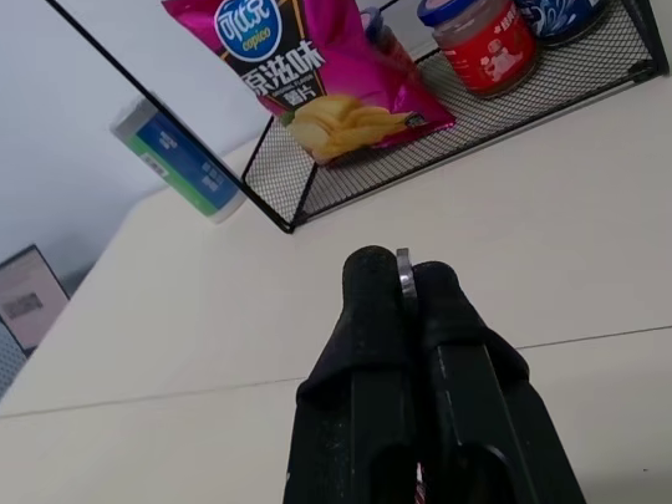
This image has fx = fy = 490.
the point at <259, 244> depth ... 457 millimeters
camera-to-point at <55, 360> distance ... 611 millimeters
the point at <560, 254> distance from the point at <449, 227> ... 78 millimeters
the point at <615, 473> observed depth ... 164 millimeters
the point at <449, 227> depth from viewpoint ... 302 millimeters
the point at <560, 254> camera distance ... 237 millimeters
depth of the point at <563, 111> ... 304 millimeters
